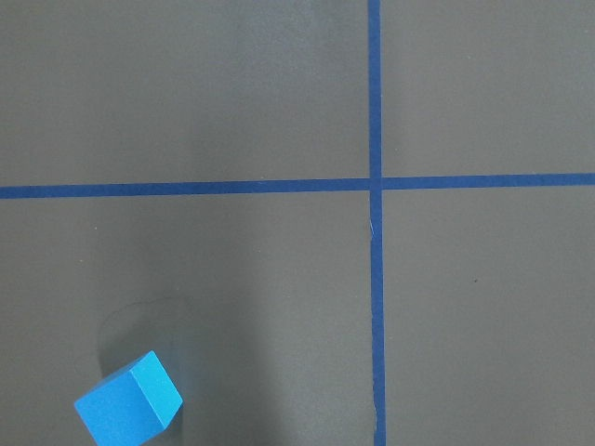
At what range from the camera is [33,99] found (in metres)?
0.354

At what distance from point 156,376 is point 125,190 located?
153 millimetres

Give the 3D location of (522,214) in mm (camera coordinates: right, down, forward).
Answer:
(192, -6, 364)

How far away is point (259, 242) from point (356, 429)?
0.179 metres

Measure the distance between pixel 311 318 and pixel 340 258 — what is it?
0.183 ft

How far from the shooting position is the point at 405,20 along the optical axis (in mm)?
360

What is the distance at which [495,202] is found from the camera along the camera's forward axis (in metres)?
0.364

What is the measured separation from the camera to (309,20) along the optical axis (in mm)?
358

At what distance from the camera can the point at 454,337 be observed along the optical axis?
364mm

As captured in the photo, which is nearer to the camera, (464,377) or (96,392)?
(96,392)

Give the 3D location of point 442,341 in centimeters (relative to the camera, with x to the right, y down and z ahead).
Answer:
(12.3, 10.2, 36.4)

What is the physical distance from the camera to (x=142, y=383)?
0.311m

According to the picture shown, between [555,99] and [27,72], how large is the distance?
443mm

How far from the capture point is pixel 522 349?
366 mm

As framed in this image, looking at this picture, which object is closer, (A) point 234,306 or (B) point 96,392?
(B) point 96,392

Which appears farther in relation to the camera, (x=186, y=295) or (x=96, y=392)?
(x=186, y=295)

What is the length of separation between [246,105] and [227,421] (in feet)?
0.872

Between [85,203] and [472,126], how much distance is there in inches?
13.00

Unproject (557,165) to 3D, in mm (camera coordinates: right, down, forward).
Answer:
(221, -47, 364)

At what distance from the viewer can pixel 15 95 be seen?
0.353 meters

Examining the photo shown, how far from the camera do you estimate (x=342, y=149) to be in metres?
0.360
